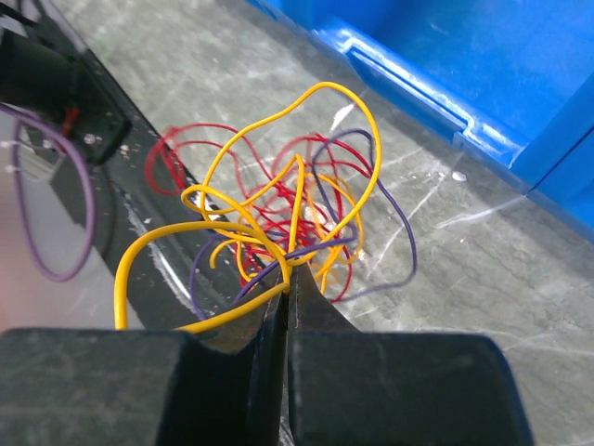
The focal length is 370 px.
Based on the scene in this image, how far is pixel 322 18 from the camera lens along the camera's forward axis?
200mm

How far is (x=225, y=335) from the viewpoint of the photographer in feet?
0.239

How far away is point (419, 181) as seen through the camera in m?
0.226

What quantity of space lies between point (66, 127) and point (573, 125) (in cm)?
40.5

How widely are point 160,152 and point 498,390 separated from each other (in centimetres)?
32.9

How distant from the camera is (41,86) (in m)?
0.327

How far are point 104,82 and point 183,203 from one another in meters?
0.163

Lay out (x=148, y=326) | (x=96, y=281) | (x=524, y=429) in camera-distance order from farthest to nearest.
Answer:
1. (x=96, y=281)
2. (x=148, y=326)
3. (x=524, y=429)

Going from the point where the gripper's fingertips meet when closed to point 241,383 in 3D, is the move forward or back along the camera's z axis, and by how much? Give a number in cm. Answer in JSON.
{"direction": "back", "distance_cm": 9.9}

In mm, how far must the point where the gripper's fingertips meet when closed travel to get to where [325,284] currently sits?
100

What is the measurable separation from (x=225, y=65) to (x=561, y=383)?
1.017 ft

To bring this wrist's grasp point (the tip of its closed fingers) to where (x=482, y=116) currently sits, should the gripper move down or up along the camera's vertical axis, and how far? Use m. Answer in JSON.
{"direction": "up", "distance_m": 0.066}

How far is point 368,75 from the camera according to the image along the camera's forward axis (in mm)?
201

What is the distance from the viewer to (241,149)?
0.283 meters

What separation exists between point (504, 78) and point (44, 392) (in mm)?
245

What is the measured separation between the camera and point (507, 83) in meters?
0.208

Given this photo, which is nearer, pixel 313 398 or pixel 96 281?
pixel 313 398

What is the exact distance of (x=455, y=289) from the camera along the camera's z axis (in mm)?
214

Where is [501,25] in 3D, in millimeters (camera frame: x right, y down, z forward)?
(115, -114, 211)

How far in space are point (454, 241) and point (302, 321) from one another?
0.161 metres

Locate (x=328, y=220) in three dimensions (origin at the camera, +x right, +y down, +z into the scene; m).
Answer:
(0.016, 0.000, 0.247)

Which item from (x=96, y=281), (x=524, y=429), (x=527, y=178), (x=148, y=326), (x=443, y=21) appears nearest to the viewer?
(x=524, y=429)

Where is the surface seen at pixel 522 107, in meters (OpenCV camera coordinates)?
(0.123, -0.064, 0.203)

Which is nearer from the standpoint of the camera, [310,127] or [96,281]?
[310,127]

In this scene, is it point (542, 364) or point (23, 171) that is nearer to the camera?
point (542, 364)

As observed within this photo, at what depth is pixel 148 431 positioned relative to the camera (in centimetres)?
2.9

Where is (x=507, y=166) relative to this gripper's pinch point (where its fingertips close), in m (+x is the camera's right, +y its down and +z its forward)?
(0.093, -0.042, 0.008)
